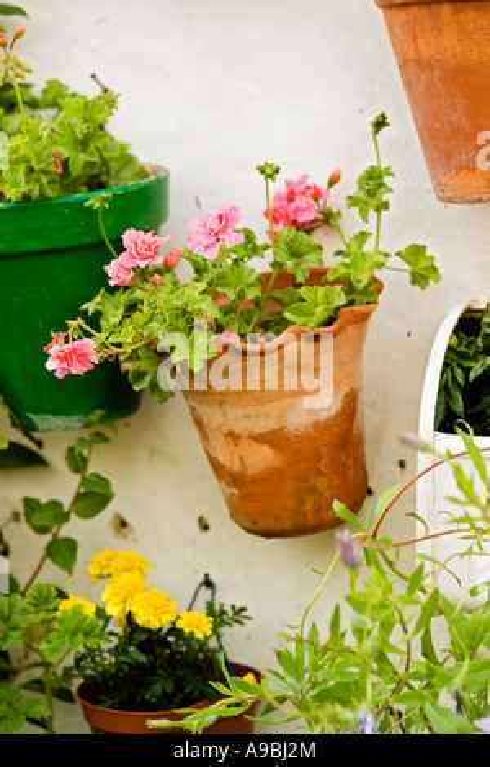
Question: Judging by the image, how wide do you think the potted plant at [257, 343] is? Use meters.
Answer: Maybe 0.34 m.

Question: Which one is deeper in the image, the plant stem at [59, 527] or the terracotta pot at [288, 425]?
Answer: Probably the plant stem.

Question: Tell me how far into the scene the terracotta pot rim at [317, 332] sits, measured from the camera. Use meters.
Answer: 1.27 m or so.

